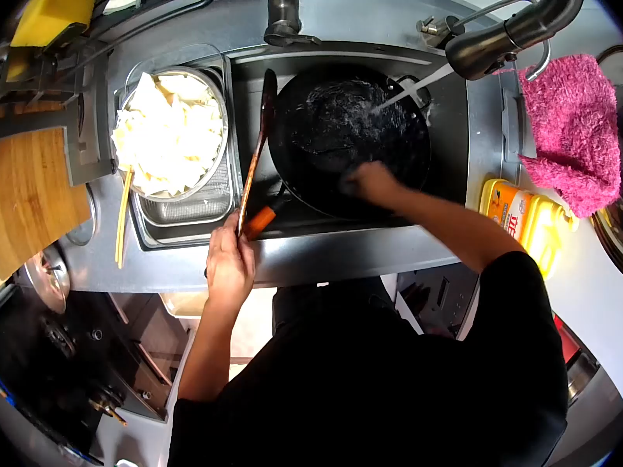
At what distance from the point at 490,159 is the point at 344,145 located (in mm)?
352

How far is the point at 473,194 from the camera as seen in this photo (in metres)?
0.429

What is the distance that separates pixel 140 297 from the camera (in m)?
0.922

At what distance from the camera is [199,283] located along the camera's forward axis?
1.516 feet

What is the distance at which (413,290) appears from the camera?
54.78 inches

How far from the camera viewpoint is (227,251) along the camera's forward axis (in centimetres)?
33.3

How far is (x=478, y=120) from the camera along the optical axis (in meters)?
0.369

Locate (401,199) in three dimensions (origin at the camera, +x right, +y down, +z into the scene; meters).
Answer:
(0.155, -0.058, 0.391)

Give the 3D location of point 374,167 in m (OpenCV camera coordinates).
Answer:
(0.121, -0.129, 0.442)

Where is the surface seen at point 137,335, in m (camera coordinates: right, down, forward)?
(-0.853, 0.496, 0.861)

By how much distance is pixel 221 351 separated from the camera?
0.325 meters

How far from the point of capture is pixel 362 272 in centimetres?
63.7

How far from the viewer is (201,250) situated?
0.444m

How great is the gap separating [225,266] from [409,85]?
2.029ft

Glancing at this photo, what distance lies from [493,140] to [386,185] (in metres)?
0.296
